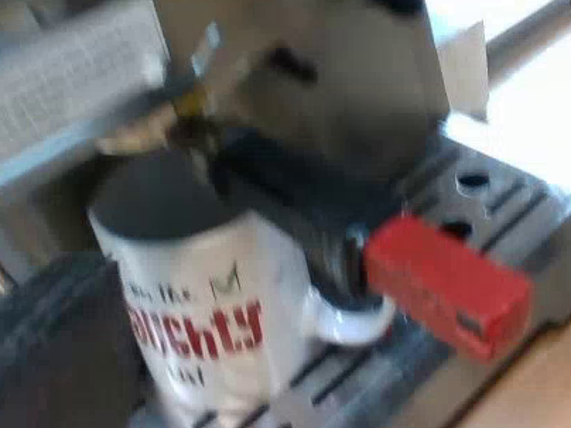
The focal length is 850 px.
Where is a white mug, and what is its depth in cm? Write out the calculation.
Position in the image: (229, 315)
Edges: (92, 225), (297, 369)
Span in the image = √((297 - 92)² + (369 - 225)²) = 251 px
True span ≈ 11.3 cm
Depth = focal length × true span / span in the image = 850 × 11.3 / 251 = 38.3 cm
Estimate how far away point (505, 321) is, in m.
0.22
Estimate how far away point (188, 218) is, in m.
0.34
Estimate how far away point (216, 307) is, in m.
0.34
